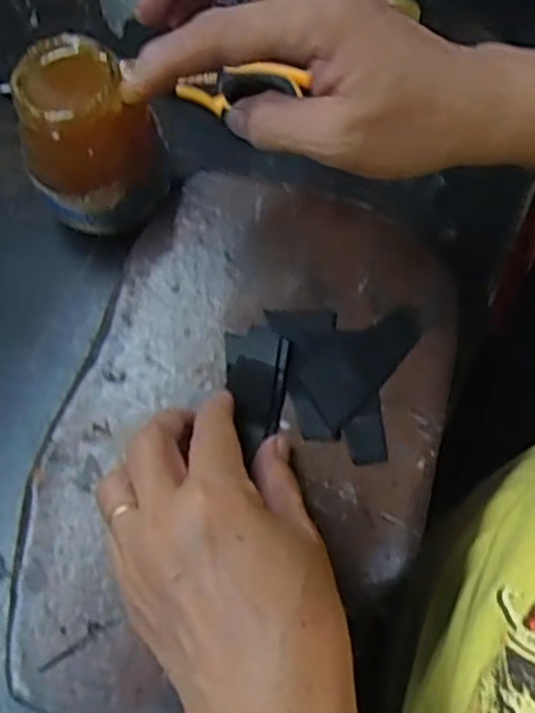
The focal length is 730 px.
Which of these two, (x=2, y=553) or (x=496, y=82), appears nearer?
(x=496, y=82)

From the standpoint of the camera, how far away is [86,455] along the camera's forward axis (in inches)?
13.26

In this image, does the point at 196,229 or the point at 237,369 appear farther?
the point at 196,229

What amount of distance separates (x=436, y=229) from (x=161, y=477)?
207 millimetres

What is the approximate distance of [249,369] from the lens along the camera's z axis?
343 mm

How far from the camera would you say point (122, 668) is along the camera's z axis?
0.975ft

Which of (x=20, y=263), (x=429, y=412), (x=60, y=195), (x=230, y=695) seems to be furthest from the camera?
(x=20, y=263)

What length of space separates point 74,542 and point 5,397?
9.5 centimetres

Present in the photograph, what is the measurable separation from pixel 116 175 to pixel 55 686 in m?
0.234

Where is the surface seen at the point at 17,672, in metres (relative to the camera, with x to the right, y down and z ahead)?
(-0.102, 0.129, 0.298)

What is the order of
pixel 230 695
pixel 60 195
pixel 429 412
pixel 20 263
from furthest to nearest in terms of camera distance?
pixel 20 263, pixel 60 195, pixel 429 412, pixel 230 695

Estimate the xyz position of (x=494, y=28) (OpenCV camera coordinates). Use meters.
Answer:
(0.145, -0.209, 0.464)

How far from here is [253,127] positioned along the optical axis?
0.959ft

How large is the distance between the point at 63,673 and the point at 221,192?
0.812 feet

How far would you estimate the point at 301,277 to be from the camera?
367 mm

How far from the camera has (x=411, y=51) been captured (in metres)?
0.271

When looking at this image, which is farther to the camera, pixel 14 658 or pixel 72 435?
pixel 72 435

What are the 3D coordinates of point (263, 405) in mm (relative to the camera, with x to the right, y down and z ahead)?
(-2, 22, 335)

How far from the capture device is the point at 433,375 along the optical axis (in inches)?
13.41

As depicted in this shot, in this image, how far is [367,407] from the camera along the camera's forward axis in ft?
1.096

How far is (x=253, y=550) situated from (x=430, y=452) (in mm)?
112

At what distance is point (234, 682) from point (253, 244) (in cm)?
21.9

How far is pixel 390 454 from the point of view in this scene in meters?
0.324
